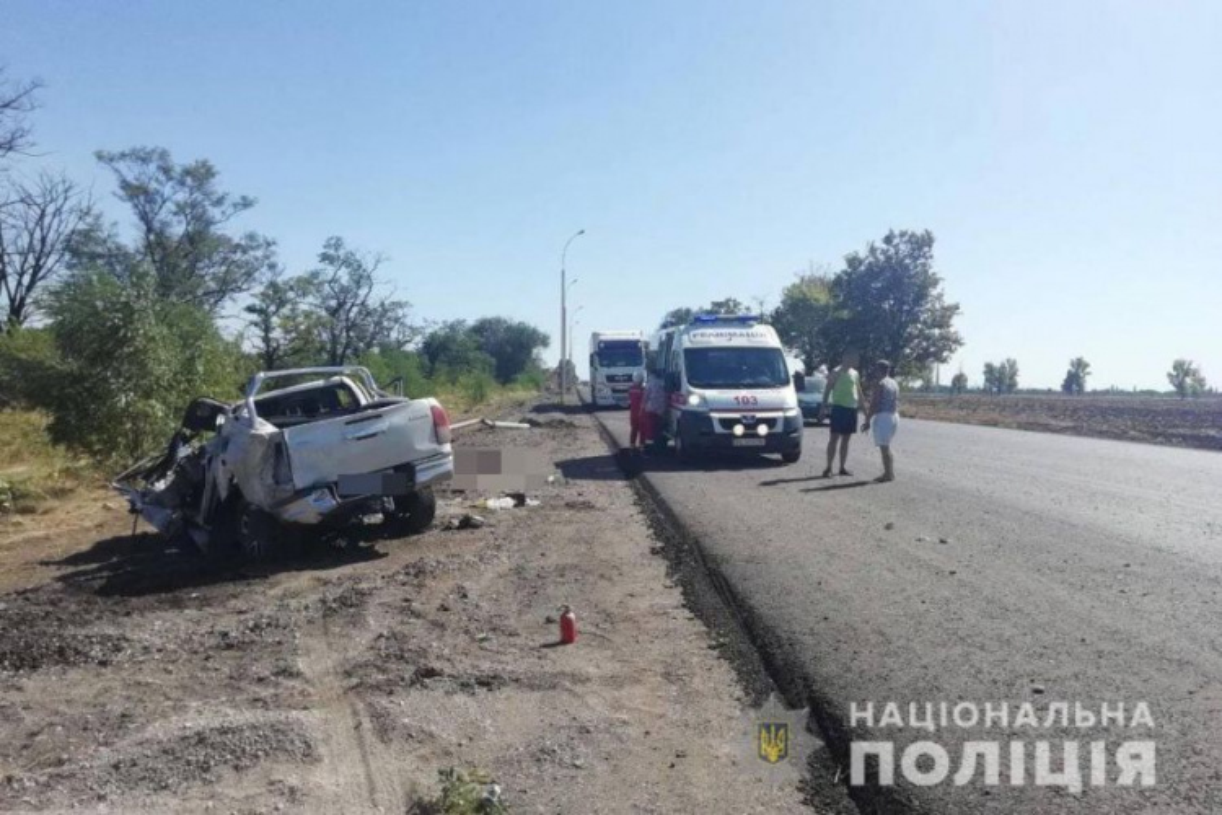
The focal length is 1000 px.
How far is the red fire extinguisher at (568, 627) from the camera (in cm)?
608.6
